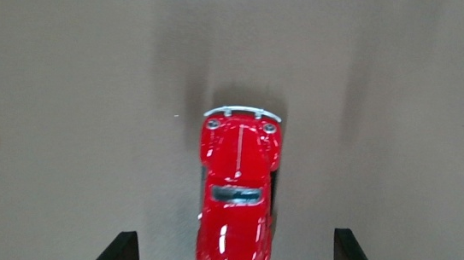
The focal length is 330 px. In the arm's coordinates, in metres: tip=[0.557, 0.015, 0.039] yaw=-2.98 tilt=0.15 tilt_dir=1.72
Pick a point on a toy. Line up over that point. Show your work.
Toy: at (236, 193)
Spot straight below the gripper: (240, 219)
Gap right in the picture ≈ -0.001 m
Gap up in the picture ≈ 0.014 m
Picture right, in the arm's axes = (cos(yaw), sin(yaw)) = (cos(-2.98), sin(-2.98)) = (-0.987, -0.161)
Picture up, in the arm's axes = (-sin(yaw), cos(yaw)) = (0.161, -0.987)
Move = gap right × picture right + gap up × picture up = -0.001 × (-0.987, -0.161) + 0.014 × (0.161, -0.987) = (0.003, -0.014) m
New position = tip + move = (0.557, 0.015) + (0.003, -0.014) = (0.560, 0.001) m
Length of the move = √(0.003² + (-0.014)²) = 0.014 m
Lined up before the move (within 0.02 m)? 0.014 < 0.02, so yes
